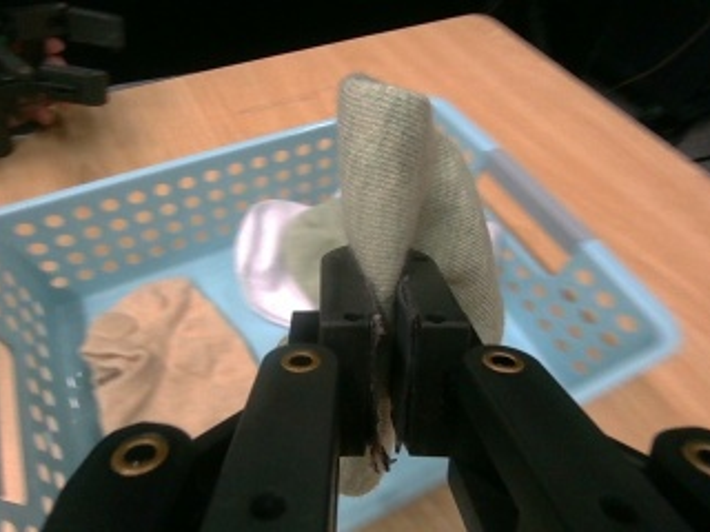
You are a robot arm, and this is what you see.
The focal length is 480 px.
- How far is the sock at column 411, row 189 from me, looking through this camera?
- About 93 mm from the camera.
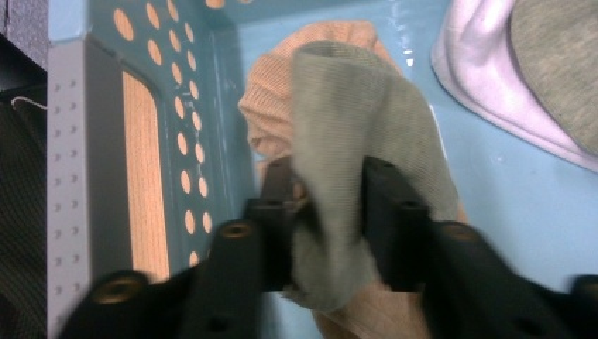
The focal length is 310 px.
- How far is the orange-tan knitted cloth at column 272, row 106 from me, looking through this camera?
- About 128 mm from the camera.
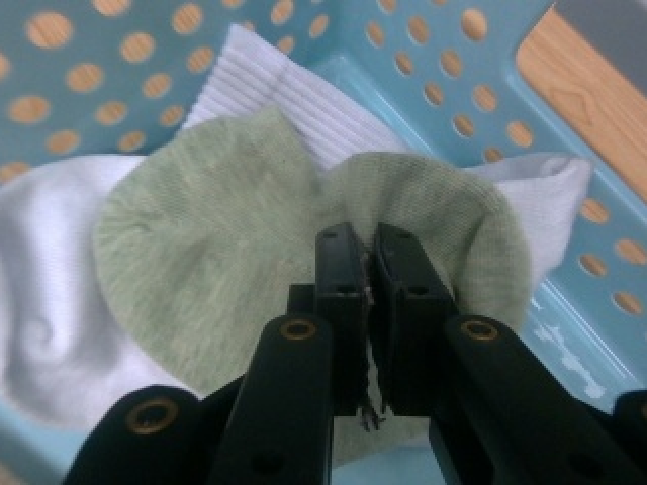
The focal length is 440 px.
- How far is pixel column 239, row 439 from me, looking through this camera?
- About 51 mm from the camera.
